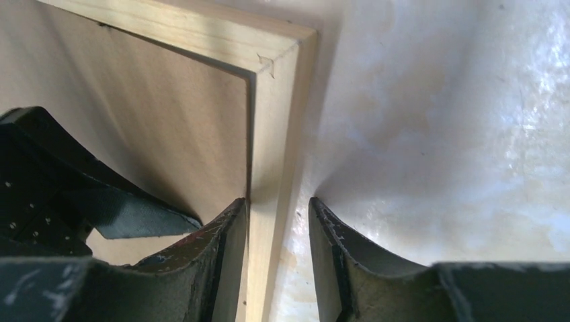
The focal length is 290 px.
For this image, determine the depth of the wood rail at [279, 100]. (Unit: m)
0.112
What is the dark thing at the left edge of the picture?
It is a black object with a tapered, pointed part, lying over the brown panel, though exactly what it is isn't clear.
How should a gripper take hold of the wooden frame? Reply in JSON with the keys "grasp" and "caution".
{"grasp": "close the fingers on both sides of one of the wooden edge strips", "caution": "grip gently so the thin panel isn't pushed in or the corner joint strained"}
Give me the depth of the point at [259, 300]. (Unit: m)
0.221
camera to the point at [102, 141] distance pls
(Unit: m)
0.217
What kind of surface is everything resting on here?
A pale, speckled, slightly shiny surface
